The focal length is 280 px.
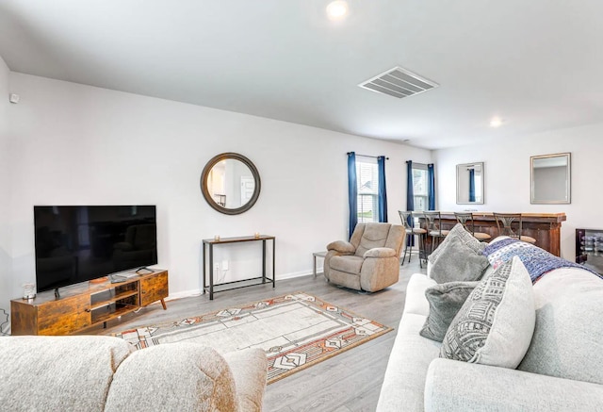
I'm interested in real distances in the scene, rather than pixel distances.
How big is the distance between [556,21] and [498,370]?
8.42 feet

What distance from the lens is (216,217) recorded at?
3967 millimetres

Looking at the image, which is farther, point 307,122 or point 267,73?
point 307,122

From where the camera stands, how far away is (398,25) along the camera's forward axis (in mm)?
2125

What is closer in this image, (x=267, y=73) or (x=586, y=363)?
(x=586, y=363)

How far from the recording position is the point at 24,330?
7.18 feet

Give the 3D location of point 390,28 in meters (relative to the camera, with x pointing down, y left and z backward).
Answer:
(-1.38, -0.69, -2.16)

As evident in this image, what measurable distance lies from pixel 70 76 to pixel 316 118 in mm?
3042

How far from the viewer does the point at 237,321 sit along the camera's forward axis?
2.85 metres

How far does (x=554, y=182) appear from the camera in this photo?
520 centimetres

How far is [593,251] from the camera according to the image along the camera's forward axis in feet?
15.3

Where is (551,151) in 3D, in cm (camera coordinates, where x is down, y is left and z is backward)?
(-103, -471, -521)

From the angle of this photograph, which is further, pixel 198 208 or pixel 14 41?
pixel 198 208

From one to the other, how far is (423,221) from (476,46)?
13.3 ft

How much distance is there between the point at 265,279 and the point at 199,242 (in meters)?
1.11

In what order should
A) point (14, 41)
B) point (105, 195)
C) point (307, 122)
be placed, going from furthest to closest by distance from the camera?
point (307, 122), point (105, 195), point (14, 41)

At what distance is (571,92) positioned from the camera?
3.41 metres

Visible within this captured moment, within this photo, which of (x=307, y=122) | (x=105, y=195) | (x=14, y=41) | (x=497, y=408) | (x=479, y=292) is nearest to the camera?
(x=497, y=408)

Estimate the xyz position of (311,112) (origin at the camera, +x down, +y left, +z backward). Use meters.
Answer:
(-1.38, -0.15, -4.11)

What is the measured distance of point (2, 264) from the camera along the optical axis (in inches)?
101

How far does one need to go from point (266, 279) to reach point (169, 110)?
271cm

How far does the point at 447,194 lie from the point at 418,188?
704 mm

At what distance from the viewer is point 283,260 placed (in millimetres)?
4559
